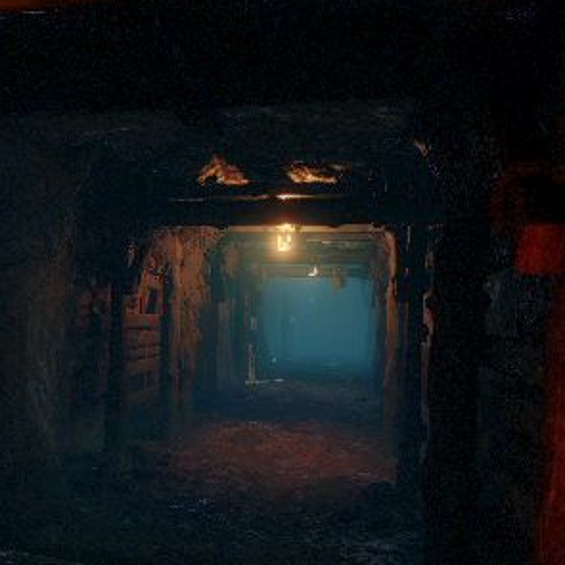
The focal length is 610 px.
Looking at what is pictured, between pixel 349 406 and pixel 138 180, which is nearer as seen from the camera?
pixel 138 180

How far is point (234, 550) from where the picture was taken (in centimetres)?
618

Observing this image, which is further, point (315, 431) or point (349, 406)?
point (349, 406)

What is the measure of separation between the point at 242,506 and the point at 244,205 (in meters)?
3.93

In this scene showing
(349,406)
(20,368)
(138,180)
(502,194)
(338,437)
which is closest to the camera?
(502,194)

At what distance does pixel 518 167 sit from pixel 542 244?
34 cm

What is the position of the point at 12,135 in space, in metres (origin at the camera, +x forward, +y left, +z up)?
(6.73, 3.09, 1.66)

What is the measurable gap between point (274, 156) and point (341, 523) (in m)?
4.64

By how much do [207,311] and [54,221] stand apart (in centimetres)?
918

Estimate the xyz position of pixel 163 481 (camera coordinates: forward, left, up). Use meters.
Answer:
(8.33, 1.71, -2.83)

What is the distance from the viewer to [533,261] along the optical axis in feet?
7.06

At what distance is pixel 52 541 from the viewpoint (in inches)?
238

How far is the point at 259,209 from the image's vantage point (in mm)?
8304

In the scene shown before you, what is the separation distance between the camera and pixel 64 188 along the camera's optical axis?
7.36m

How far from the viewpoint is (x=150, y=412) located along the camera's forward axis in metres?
11.7

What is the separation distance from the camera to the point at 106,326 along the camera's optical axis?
8.67m

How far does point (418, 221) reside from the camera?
8.13 meters

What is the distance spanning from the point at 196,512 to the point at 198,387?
8.19m

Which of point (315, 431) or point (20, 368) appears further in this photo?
point (315, 431)

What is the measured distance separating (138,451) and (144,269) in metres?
3.07

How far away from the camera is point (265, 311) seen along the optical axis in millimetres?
27779

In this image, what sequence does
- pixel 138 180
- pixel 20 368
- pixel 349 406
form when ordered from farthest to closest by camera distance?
pixel 349 406 > pixel 138 180 > pixel 20 368

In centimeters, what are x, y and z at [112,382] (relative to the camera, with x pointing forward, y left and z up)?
(881, 258, -150)
